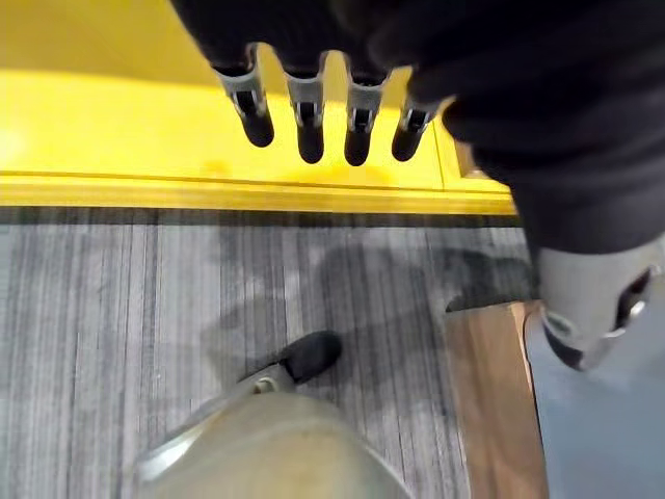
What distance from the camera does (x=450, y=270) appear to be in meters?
0.69

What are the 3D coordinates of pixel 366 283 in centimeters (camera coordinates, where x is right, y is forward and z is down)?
(5.3, 64.4, 3.1)

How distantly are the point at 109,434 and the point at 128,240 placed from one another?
1.037 feet

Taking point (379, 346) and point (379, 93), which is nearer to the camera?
point (379, 93)

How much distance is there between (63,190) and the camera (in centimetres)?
37.3

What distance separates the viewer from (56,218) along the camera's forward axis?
563mm

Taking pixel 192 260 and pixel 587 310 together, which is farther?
pixel 192 260

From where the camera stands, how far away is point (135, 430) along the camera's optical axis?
50.8 cm

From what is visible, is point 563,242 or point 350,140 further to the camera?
point 350,140

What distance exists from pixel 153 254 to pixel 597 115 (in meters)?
0.64

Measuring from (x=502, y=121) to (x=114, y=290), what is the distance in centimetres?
63.7

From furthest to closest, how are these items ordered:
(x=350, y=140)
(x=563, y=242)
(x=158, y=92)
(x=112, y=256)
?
1. (x=112, y=256)
2. (x=158, y=92)
3. (x=350, y=140)
4. (x=563, y=242)

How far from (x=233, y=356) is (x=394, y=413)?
1.005 ft

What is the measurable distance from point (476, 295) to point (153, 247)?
0.64 m

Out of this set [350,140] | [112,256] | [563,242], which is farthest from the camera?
[112,256]

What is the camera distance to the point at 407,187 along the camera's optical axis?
0.47m

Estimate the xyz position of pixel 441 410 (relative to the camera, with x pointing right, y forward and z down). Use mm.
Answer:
(190, 607, 267)

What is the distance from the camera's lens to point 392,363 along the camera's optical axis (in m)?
0.61

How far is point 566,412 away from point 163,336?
0.61 meters

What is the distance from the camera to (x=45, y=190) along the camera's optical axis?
14.56 inches

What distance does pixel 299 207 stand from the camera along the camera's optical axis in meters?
0.46

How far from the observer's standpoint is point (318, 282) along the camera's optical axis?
626mm

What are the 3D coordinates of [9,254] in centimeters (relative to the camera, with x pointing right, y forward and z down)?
(-54.8, 53.5, -2.2)
